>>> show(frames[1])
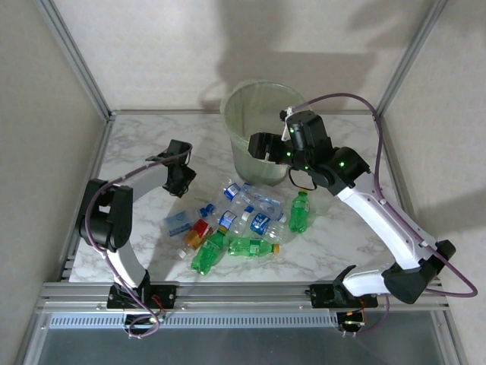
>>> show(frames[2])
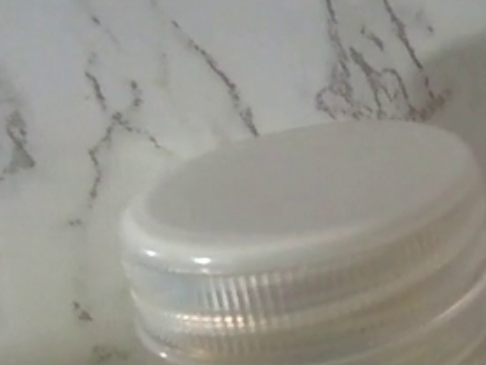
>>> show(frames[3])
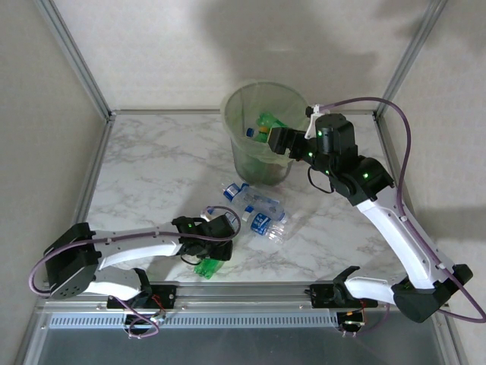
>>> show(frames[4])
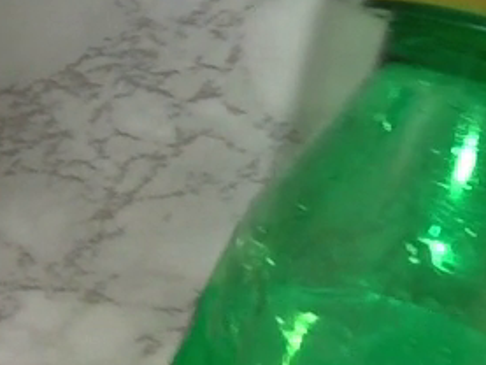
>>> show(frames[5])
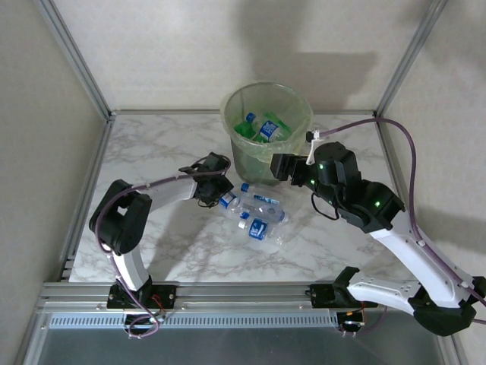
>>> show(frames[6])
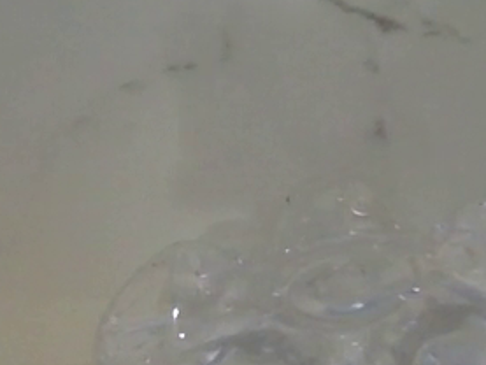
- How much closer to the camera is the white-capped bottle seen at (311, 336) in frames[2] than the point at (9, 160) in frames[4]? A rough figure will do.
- 46 millimetres.
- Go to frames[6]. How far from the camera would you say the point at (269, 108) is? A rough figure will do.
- Approx. 100 millimetres.
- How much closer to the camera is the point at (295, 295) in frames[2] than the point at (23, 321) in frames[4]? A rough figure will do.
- 52 millimetres.
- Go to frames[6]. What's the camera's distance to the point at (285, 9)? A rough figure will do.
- Approx. 97 millimetres.
